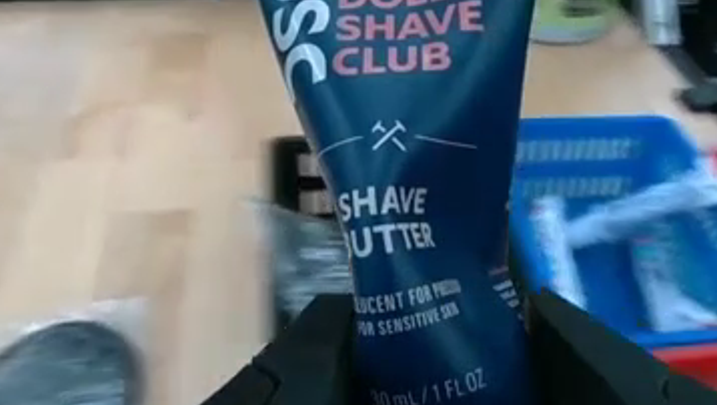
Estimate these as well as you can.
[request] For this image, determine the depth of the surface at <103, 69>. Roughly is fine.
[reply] roughly 49cm
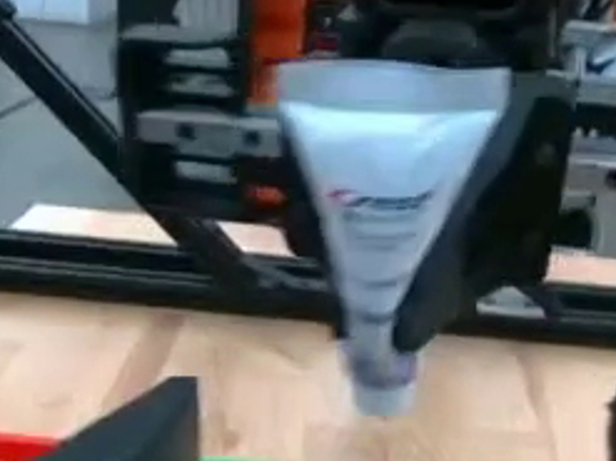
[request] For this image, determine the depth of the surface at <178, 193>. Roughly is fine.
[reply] roughly 25cm
